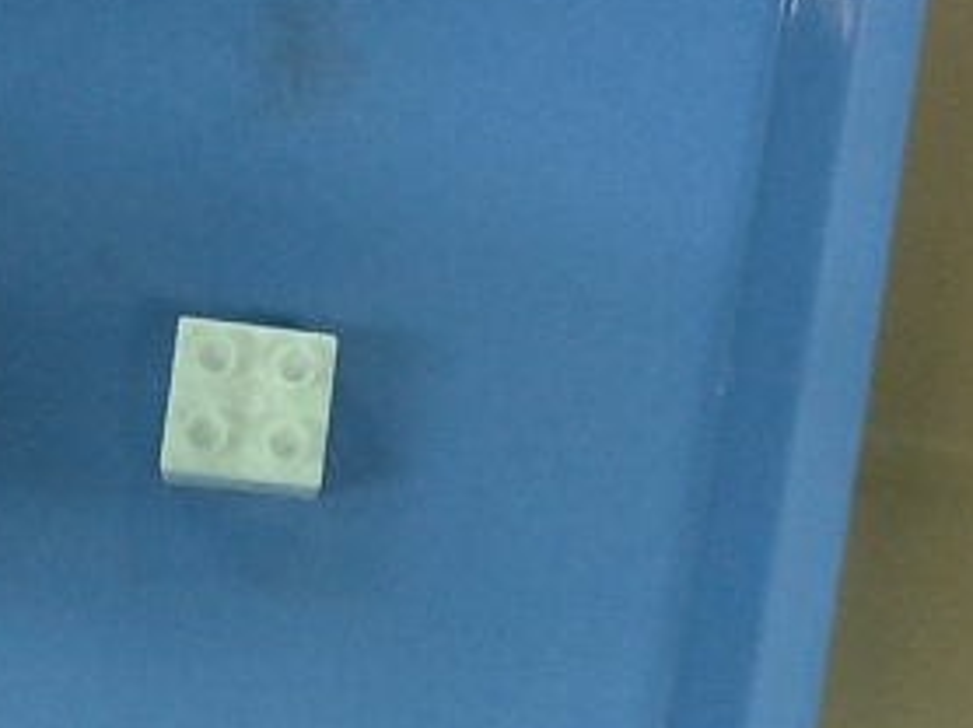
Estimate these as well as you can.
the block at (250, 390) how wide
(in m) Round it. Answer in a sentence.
Width-wise, the block at (250, 390) comes in at 0.03 meters.
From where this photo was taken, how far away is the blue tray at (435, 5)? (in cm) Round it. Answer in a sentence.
Looking through the camera, the blue tray at (435, 5) is about 37 centimeters away.
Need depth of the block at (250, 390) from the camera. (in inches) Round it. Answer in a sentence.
The block at (250, 390) is at a depth of 13 inches.
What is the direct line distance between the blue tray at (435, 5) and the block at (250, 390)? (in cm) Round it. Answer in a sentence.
The block at (250, 390) lies at a distance from the blue tray at (435, 5) of about 11 centimeters.
